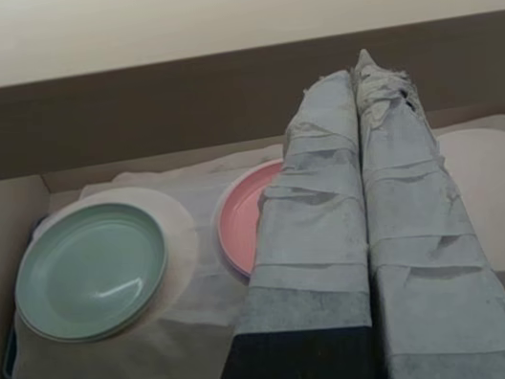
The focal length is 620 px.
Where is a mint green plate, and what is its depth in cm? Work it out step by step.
Pixel: (92, 272)
Opposite edges: (21, 266), (161, 278)
Apparent size = sqrt((161 - 21)^2 + (278 - 266)^2) = 141 px
True size ≈ 18.5 cm
Distance = focal length * true size / apparent size = 620 * 18.5 / 141 = 81.3 cm
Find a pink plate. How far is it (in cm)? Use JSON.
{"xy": [240, 200], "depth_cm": 84.0}
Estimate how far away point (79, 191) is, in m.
0.978
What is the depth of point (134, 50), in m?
0.444
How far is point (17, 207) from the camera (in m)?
0.849
